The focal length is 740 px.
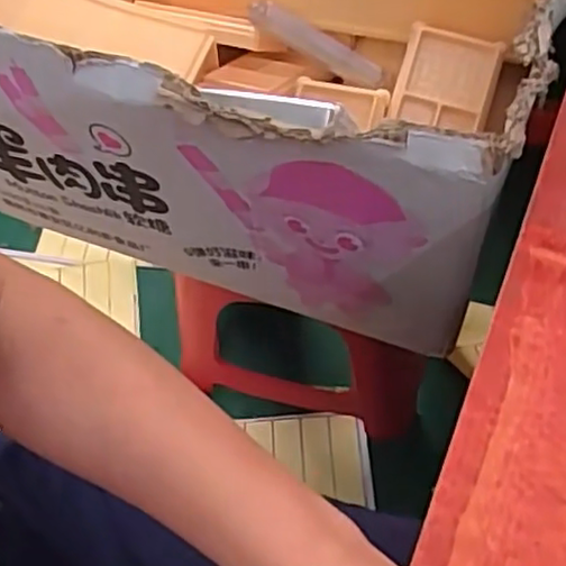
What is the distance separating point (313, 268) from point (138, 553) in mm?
277

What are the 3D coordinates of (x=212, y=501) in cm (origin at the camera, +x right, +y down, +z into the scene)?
(-2.9, 9.0, 31.1)

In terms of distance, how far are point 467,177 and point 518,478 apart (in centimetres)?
18.6

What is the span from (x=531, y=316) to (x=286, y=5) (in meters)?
0.401

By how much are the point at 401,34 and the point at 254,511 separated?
478mm

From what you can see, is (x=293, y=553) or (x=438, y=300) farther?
(x=438, y=300)

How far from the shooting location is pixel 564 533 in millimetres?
340

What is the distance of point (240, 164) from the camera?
1.695 ft

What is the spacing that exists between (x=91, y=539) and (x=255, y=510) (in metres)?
0.155

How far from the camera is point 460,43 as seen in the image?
1.951 ft

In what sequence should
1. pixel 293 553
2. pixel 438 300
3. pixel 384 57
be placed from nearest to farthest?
pixel 293 553, pixel 438 300, pixel 384 57

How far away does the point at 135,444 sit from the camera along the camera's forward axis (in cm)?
32.2

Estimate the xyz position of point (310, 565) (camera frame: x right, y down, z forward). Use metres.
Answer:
(0.011, 0.111, 0.298)

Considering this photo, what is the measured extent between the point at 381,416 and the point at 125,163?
0.553 meters

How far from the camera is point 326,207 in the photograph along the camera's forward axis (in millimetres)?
531

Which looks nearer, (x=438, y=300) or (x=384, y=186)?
(x=384, y=186)

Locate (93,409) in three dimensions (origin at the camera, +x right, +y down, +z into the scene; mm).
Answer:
(-83, 55, 325)

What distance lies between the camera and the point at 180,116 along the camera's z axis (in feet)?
1.578

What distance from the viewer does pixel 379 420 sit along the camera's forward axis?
0.992m

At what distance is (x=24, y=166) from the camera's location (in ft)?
2.141

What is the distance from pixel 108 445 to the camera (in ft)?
1.067

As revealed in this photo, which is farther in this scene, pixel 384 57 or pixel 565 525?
pixel 384 57

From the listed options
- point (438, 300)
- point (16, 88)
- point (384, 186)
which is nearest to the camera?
point (384, 186)
